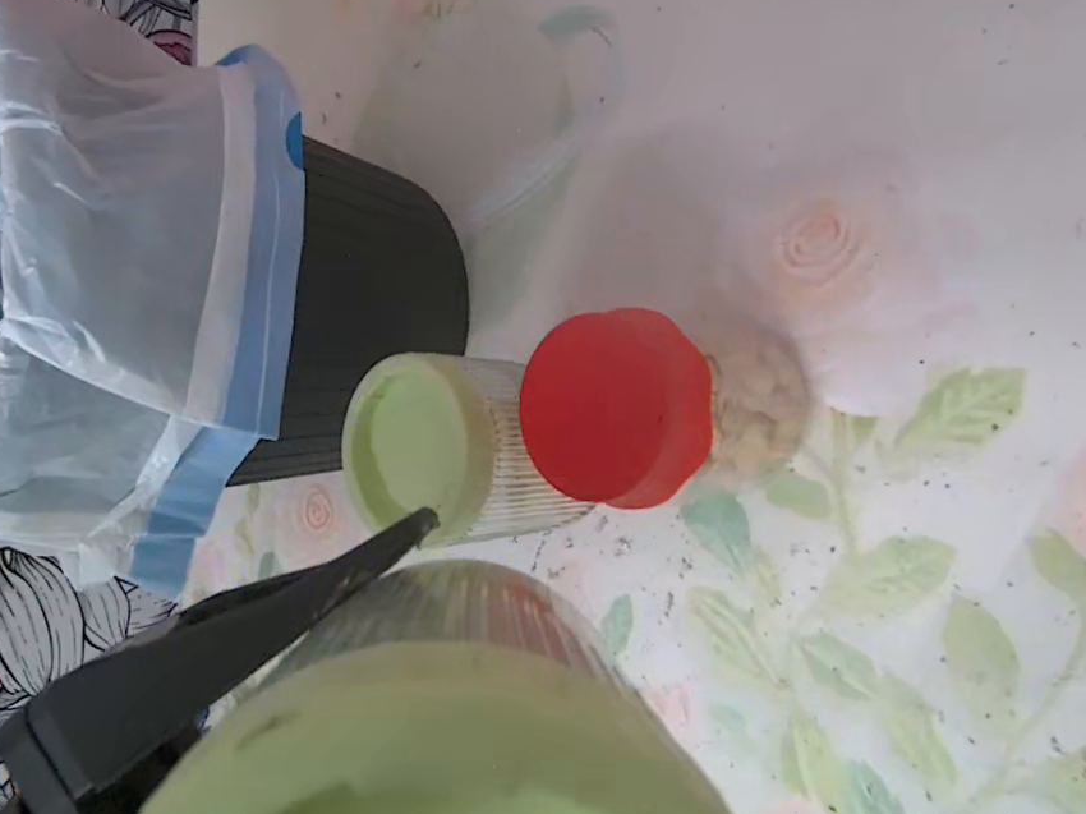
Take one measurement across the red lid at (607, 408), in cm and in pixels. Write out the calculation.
True size ≈ 7.1 cm
Opposite edges: (519, 408), (711, 408)
Size in the image = 711 − 519 = 192 px
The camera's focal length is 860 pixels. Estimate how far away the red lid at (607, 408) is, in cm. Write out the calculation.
Distance = focal length × true size ÷ size in the image = 860 × 7.1 ÷ 192 = 31.8 cm
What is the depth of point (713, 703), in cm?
41.4
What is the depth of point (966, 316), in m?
0.349
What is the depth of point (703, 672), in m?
0.418
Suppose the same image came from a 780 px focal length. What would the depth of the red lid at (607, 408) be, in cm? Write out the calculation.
Distance = focal length × true size ÷ size in the image = 780 × 7.1 ÷ 192 = 28.8 cm
